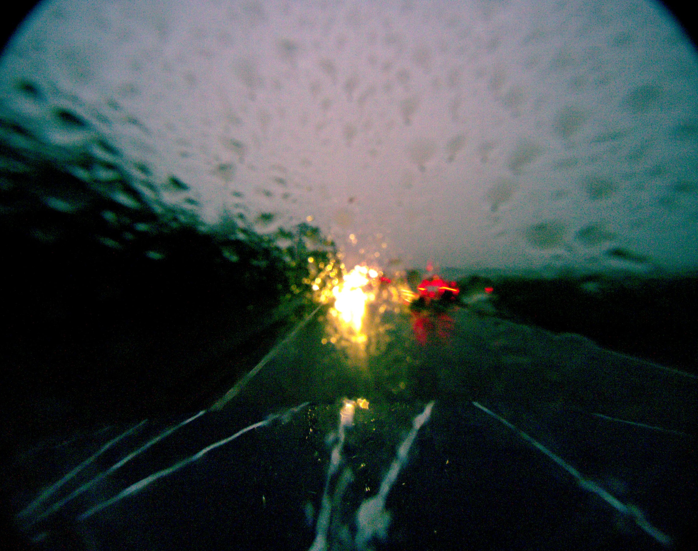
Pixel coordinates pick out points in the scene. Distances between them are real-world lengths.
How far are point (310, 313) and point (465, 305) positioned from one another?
263 inches

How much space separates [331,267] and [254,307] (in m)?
44.3

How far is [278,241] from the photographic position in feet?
123

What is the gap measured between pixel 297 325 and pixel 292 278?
27555 mm

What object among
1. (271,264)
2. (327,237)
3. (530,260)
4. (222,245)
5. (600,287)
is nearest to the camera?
(530,260)

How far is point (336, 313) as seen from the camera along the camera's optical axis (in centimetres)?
1129

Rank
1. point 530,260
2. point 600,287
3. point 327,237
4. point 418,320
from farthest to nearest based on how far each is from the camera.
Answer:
1. point 327,237
2. point 600,287
3. point 418,320
4. point 530,260

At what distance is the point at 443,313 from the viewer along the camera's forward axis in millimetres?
9482

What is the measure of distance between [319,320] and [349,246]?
23.4 ft

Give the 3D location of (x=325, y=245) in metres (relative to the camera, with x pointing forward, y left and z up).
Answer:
(55.69, 5.55, 7.51)

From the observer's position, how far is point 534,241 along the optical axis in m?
2.12

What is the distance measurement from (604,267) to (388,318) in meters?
7.89

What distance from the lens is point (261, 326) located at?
31.3 feet

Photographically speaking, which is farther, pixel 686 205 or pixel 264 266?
pixel 264 266

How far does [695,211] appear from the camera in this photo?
1.47 meters

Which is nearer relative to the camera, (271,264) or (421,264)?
(421,264)

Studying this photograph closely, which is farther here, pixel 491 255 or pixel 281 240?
pixel 281 240

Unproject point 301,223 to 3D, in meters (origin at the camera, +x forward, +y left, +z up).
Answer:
(55.08, 10.95, 12.35)

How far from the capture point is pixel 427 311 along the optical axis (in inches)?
376

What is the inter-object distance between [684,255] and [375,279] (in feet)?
103

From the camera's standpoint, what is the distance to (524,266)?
2.31 meters

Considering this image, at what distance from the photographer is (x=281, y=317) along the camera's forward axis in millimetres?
11540

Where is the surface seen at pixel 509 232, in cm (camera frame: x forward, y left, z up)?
(215, -139, 40)
